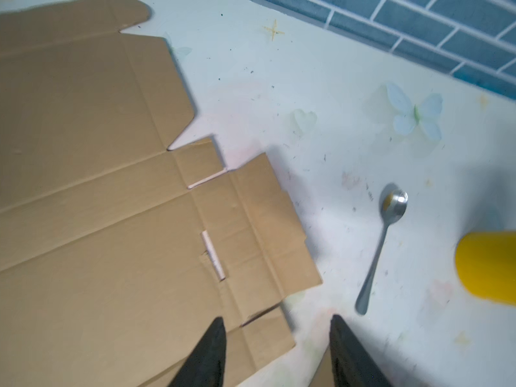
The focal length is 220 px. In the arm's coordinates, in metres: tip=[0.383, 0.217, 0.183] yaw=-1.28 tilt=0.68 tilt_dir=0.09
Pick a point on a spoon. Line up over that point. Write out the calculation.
Spoon: at (392, 208)
Spot straight below the gripper: (248, 277)
Gap right in the picture ≈ 0.197 m
Gap up in the picture ≈ 0.082 m
Picture right, in the arm's axes = (cos(yaw), sin(yaw)) = (cos(-1.28), sin(-1.28)) = (0.287, -0.958)
Picture up, in the arm's axes = (-sin(yaw), cos(yaw)) = (0.958, 0.287)
Move = gap right × picture right + gap up × picture up = 0.197 × (0.287, -0.958) + 0.082 × (0.958, 0.287) = (0.135, -0.165) m
New position = tip + move = (0.383, 0.217) + (0.135, -0.165) = (0.518, 0.052) m
Length of the move = √(0.135² + (-0.165)²) = 0.213 m
Lined up to begin with (within 0.02 m)? 0.213 ≥ 0.02, so no
